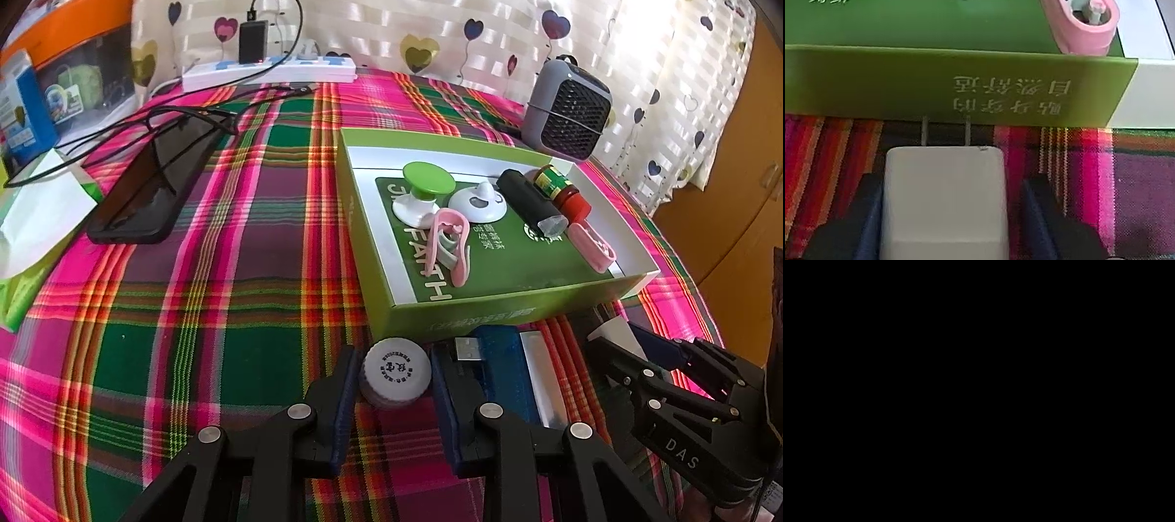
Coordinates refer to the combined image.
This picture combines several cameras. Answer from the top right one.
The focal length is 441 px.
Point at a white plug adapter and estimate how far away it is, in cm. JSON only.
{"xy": [946, 225], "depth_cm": 10.3}
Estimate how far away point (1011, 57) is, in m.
0.113
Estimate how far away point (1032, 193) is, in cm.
10.7
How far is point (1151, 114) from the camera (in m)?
0.129
